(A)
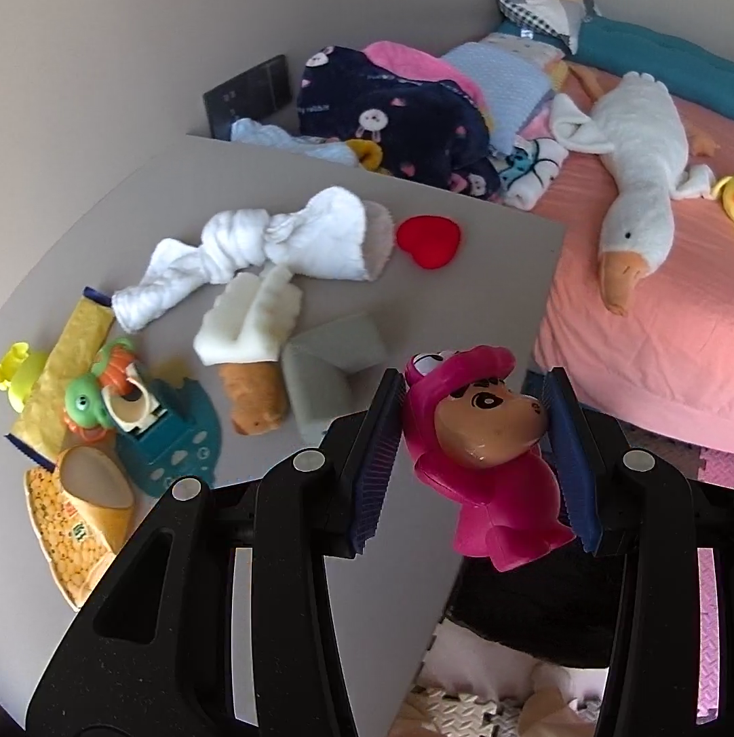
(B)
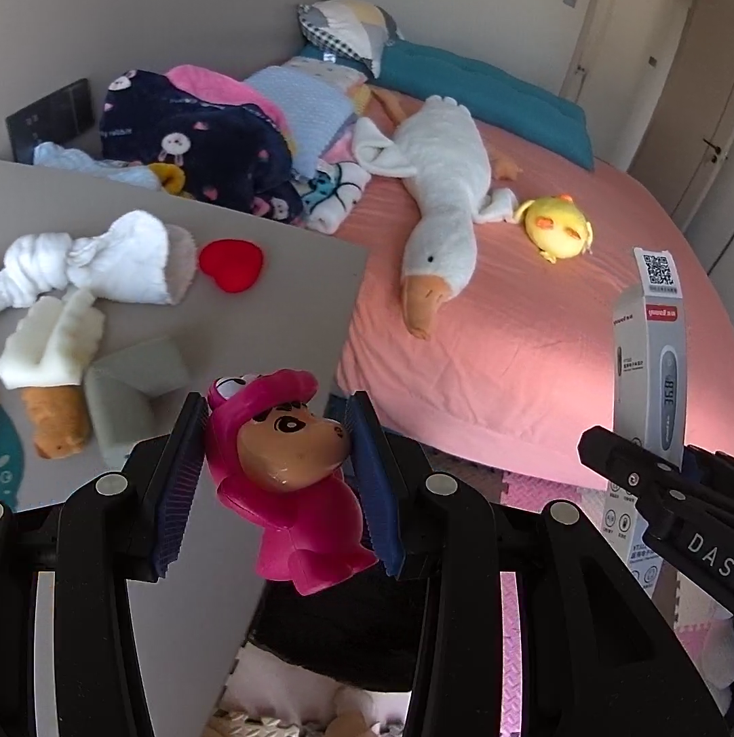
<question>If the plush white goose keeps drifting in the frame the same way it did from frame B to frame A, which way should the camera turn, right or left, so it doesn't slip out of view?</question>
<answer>right</answer>
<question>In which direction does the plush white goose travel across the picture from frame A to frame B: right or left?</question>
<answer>left</answer>
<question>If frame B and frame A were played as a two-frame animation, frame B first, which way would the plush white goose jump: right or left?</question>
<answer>right</answer>
